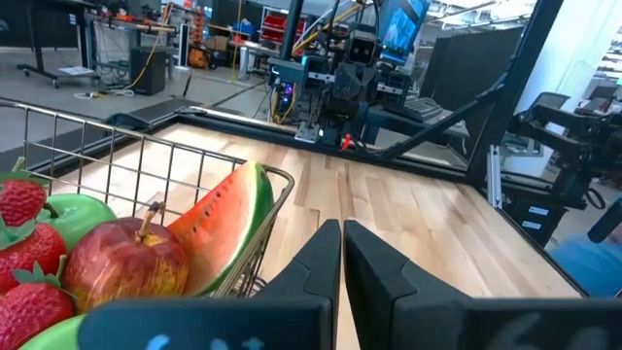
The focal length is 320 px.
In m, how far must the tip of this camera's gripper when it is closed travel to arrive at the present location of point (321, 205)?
0.283

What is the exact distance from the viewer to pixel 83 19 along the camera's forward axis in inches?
116.56

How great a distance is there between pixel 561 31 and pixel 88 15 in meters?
3.903

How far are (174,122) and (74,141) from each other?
0.149 metres

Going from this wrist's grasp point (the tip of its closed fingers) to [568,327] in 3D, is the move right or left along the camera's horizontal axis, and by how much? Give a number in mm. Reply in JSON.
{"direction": "right", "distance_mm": 18}

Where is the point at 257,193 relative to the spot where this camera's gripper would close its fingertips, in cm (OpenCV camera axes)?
(-4.9, -0.8, 10.7)

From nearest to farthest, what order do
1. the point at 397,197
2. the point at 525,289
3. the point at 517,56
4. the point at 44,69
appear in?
the point at 525,289
the point at 397,197
the point at 517,56
the point at 44,69

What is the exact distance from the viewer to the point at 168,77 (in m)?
3.393

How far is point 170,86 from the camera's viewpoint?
124.68 inches

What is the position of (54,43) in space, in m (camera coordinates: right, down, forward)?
(-2.503, -1.302, 3.012)

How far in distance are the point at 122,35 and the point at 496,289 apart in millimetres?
3923

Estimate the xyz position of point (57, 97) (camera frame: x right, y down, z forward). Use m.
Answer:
(-1.957, -0.613, 2.381)

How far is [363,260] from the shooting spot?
77 mm

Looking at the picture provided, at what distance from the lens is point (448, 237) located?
38.4 cm

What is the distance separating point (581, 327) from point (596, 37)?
272.2 cm

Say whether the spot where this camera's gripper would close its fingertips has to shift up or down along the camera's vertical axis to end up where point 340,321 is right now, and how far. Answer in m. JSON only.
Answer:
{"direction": "down", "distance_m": 0.094}

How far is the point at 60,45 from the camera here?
10.026ft

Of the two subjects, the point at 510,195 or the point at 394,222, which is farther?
the point at 510,195

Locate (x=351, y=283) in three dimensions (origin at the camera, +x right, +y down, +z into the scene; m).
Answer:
(0.011, 0.030, 0.090)

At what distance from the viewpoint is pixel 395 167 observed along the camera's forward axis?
1.778 feet

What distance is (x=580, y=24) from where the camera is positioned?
1.949 metres

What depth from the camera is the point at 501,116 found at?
62.4 centimetres

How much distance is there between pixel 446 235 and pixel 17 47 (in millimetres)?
4003

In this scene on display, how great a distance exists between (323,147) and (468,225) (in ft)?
0.851

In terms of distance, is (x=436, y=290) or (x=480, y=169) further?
(x=480, y=169)

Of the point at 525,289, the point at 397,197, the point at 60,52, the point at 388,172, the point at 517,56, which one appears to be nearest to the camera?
the point at 525,289

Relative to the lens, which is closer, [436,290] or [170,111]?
[436,290]
